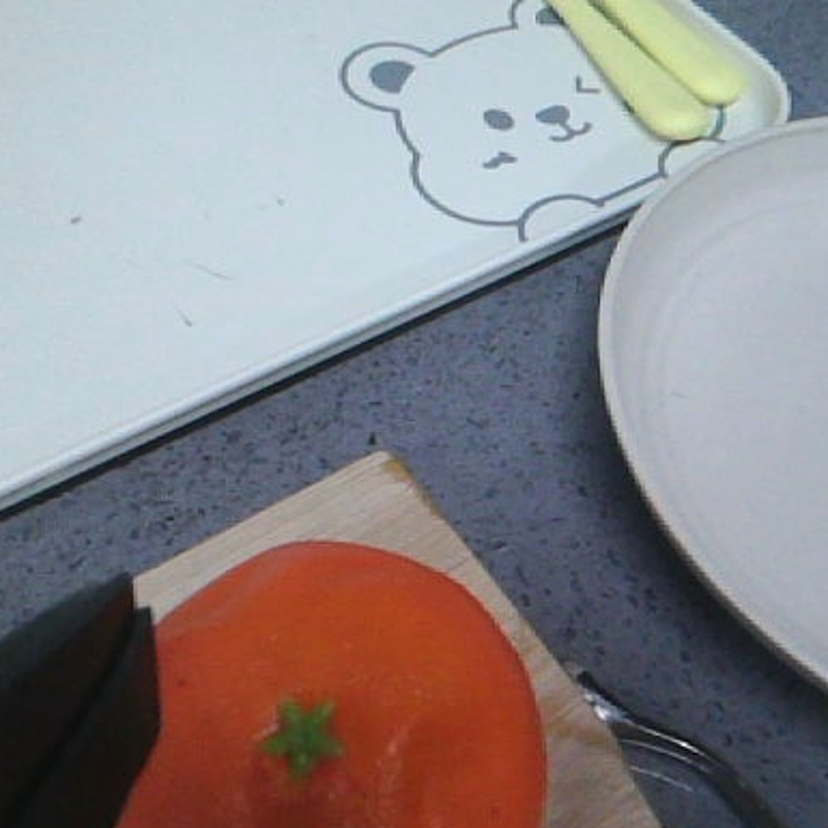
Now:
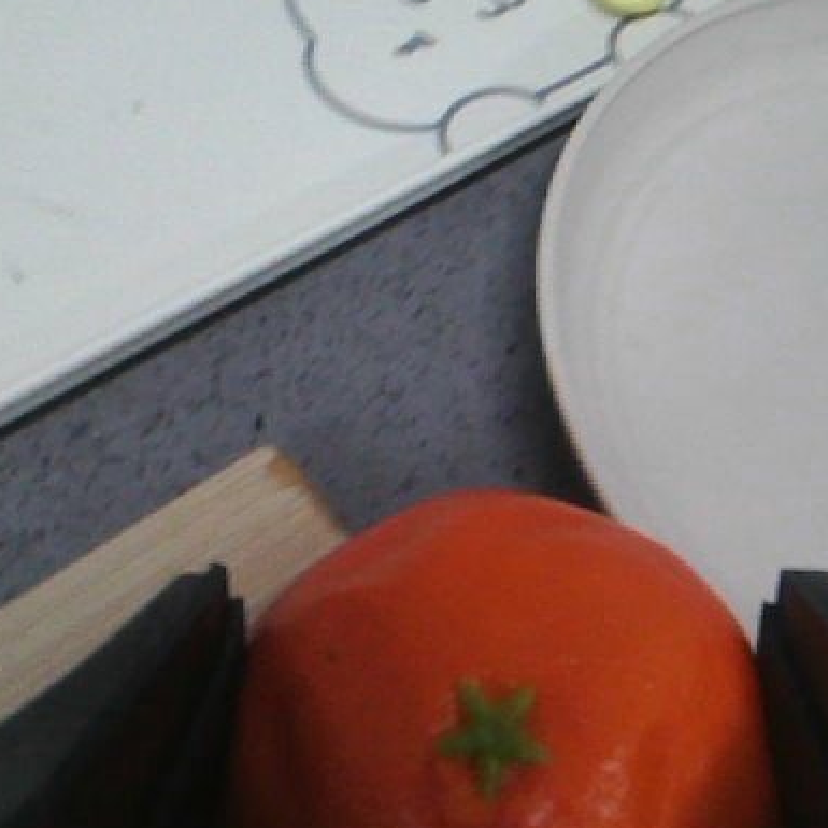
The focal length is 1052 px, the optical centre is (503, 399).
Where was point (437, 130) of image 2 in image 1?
[516, 225]
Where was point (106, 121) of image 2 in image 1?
[256, 211]
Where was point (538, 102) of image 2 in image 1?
[599, 206]
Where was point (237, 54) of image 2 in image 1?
[359, 164]
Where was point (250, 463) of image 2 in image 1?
[368, 463]
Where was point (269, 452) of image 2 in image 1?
[384, 456]
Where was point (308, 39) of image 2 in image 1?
[413, 155]
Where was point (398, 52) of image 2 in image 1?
[486, 166]
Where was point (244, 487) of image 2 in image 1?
[364, 477]
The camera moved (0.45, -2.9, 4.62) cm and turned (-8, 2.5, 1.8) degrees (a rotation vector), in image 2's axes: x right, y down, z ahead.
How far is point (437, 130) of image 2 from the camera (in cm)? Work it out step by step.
Match in image 1: (516, 225)
Lens distortion: small
Corrected for the turn = (516, 225) rotated by (8, -2.5, -1.8) degrees = (462, 70)
Disparity in y = 70 - 130 = -60 px
Pixels from centre = 70 - 399 = -329 px
Depth = (focal length × move down - pixels from centre × move ahead) / disparity = (1052 × (-2.9) - (-329) × 4.62) / (-60) = (-3050.8 - (-1519.98)) / (-60) = -1530.82 / (-60) = 25.5 cm
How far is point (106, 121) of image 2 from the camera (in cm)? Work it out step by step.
Match in image 1: (256, 211)
Lens distortion: small
Corrected for the turn = (256, 211) rotated by (8, -2.5, -1.8) degrees = (189, 60)
Disparity in x = 189 - 106 = 83 px
Pixels from centre = 189 - 503 = -314 px
Depth = (focal length × move right - pixels from centre × move ahead) / disparity = (1052 × 0.45 - (-314) × 4.62) / 83 = (473.4 - (-1450.68)) / 83 = 1924.08 / 83 = 23.2 cm
